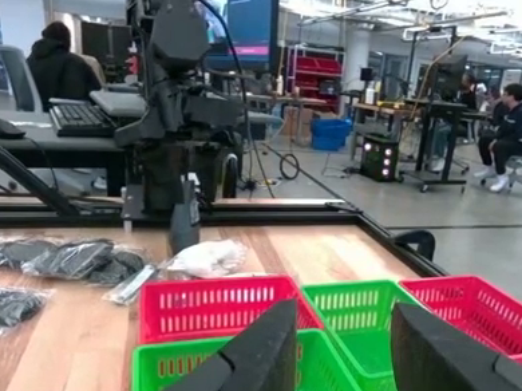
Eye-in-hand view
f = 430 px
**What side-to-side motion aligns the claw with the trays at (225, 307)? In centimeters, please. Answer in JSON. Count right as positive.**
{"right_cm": -9.3}

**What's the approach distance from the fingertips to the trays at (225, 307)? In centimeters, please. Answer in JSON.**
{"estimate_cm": 30.7}

